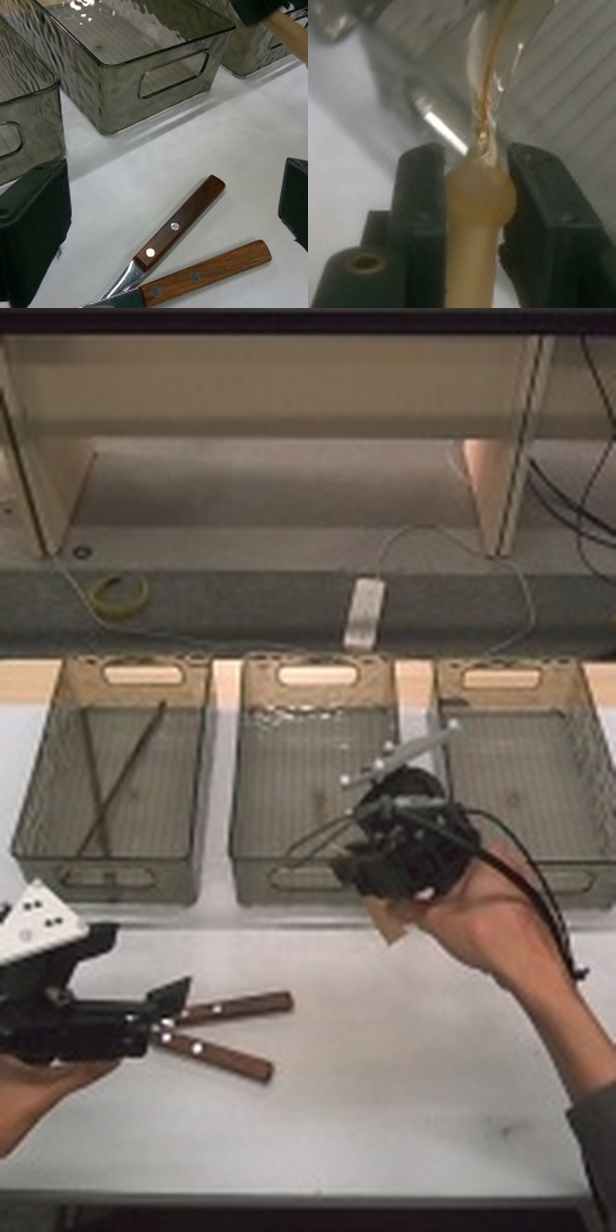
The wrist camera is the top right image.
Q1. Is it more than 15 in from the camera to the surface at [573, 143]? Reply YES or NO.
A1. NO

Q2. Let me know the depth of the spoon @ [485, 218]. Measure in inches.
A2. 3.4 in

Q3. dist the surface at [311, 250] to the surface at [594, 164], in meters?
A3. 0.134 m

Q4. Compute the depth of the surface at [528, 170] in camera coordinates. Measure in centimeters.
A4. 9.1 cm

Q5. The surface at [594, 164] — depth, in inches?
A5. 9.0 in

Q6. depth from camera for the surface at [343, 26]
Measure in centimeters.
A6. 24.8 cm

